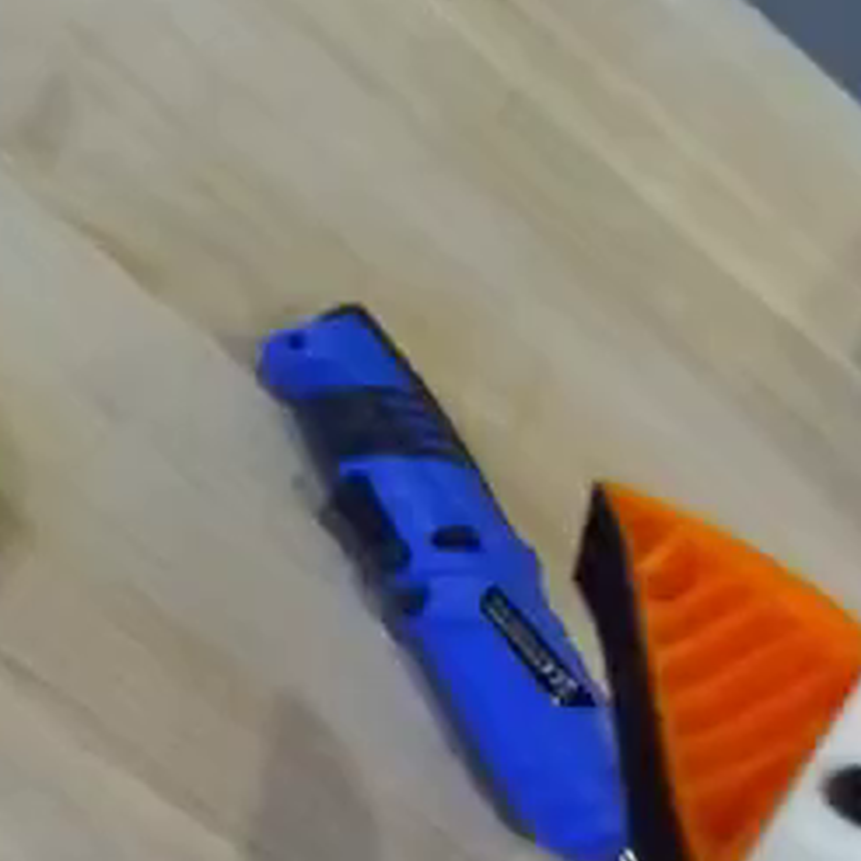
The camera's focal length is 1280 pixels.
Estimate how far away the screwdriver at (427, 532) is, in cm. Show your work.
Real span ≈ 20.3 cm
Opposite edges: (307, 322), (614, 859)
Span in pixels = √((614 − 307)² + (859 − 322)²) = 619 px
Depth = focal length × real span / span in pixels = 1280 × 20.3 / 619 = 42.0 cm
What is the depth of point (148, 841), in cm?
40.1
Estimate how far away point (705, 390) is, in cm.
52.6
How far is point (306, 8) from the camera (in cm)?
50.7
